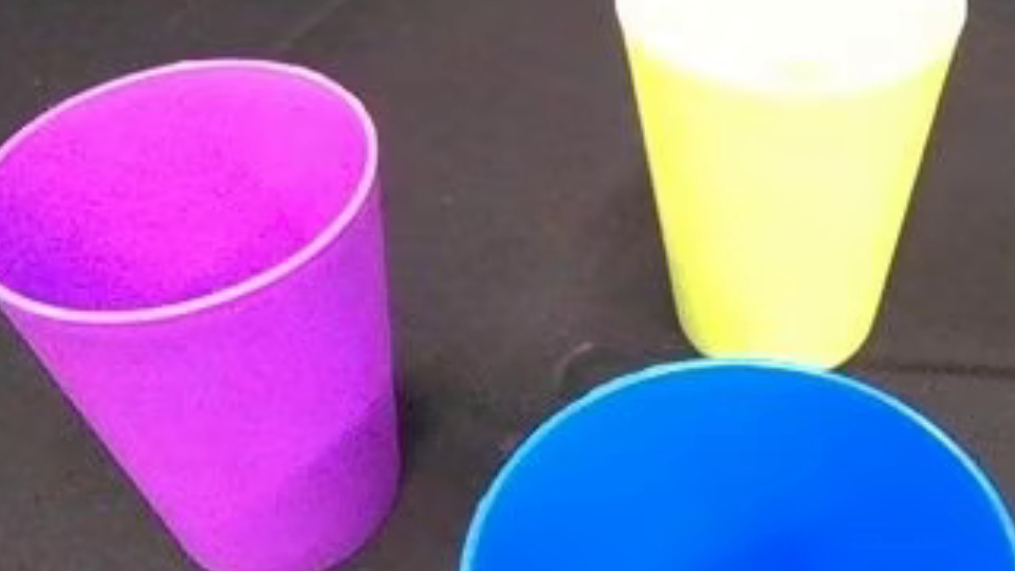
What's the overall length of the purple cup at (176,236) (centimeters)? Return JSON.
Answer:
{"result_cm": 9.0}
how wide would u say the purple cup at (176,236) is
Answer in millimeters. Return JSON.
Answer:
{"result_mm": 57}
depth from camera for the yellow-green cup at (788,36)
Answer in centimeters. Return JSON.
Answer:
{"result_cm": 26.1}
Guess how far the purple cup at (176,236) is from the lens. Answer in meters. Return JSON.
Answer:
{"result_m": 0.231}
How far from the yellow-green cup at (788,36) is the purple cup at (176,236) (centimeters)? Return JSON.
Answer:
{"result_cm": 12.7}
